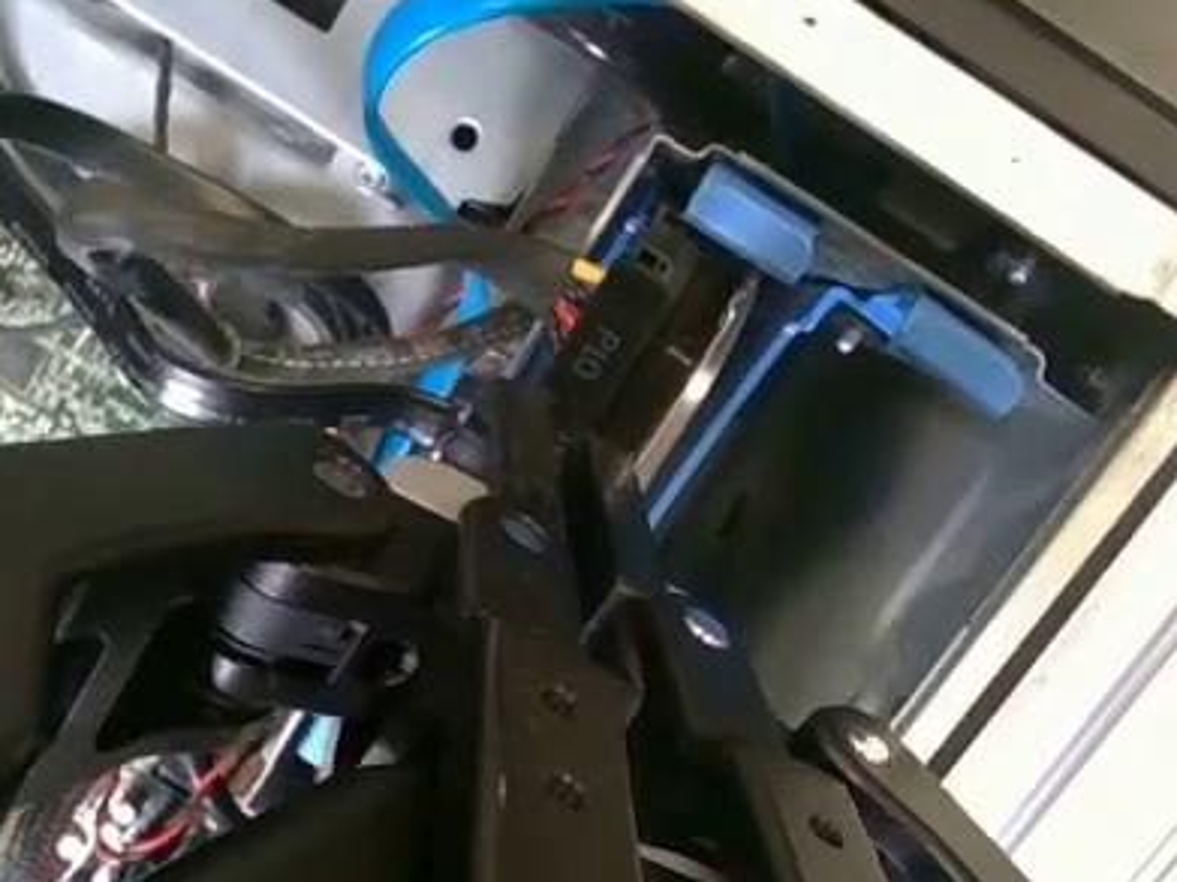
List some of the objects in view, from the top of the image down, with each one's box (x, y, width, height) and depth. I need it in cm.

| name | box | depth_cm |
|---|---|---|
| black cable | [57, 178, 521, 135] | 15.6 |
| black cable | [96, 259, 437, 126] | 16.3 |

